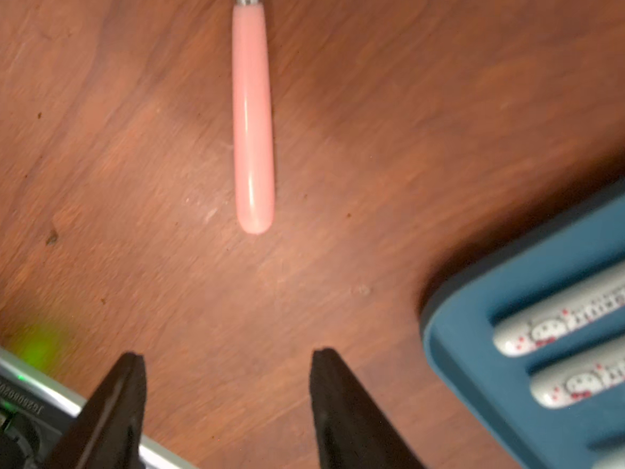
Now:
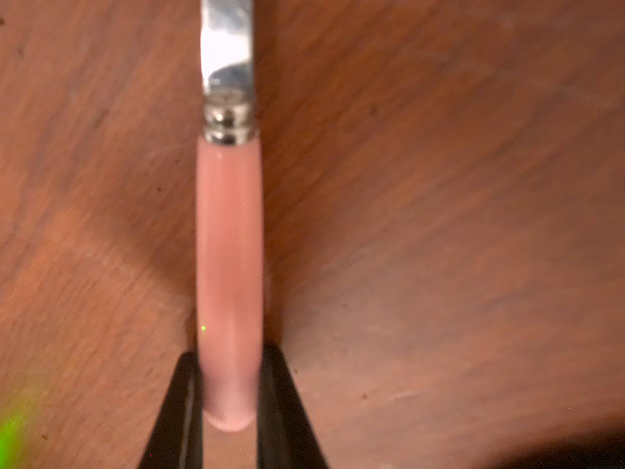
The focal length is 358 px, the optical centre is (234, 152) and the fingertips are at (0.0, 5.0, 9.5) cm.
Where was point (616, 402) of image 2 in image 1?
[493, 199]
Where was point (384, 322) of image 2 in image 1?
[360, 146]
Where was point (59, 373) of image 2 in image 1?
[134, 221]
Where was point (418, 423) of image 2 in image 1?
[383, 237]
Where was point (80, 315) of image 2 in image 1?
[164, 159]
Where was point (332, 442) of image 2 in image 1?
[327, 266]
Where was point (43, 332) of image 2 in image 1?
[133, 179]
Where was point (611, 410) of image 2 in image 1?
[491, 206]
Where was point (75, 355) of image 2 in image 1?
[151, 200]
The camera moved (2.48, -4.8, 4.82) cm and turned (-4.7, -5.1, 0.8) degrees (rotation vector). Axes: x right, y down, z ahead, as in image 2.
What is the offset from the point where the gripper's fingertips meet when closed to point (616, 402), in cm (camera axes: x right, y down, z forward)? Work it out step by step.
In image 1: (493, 199)
Lens distortion: small
Corrected for the turn = (493, 199) rotated by (4.7, 5.1, -0.8) degrees = (543, 168)
Shift in y = 168 - 402 = -234 px
Pixels from centre = 168 - 152 = 16 px
Depth = (focal length · move down - pixels from centre · move ahead) / shift = (358 · (-4.8) - 16 · 4.82) / (-234) = (-1718.4 - 77.12) / (-234) = -1795.52 / (-234) = 7.7 cm
Right of the camera ≈ 8.3 cm
Down from the camera ≈ 5.1 cm
Offset = (right, down, depth) - fingertips = (8.3, 5.1, 7.7) - (0.0, 5.0, 9.5) = (8.3, 0.1, -1.8) cm
If I closed now, would that point be between the fingertips? no
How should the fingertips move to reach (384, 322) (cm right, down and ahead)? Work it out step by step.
In image 1: (360, 146)
Lens distortion: small
Corrected for the turn = (360, 146) rotated by (4.7, 5.1, -0.8) degrees = (398, 114)
Shift in y = 114 - 322 = -208 px
Pixels from centre = 114 - 152 = -38 px
Depth = (focal length · move down - pixels from centre · move ahead) / shift = (358 · (-4.8) - (-38) · 4.82) / (-208) = (-1718.4 - (-183.16)) / (-208) = -1535.24 / (-208) = 7.4 cm
Right of the camera ≈ 3.1 cm
Down from the camera ≈ 3.3 cm
Offset = (right, down, depth) - fingertips = (3.1, 3.3, 7.4) - (0.0, 5.0, 9.5) = (3.1, -1.7, -2.1) cm
If I closed now, would that point be between the fingertips? no
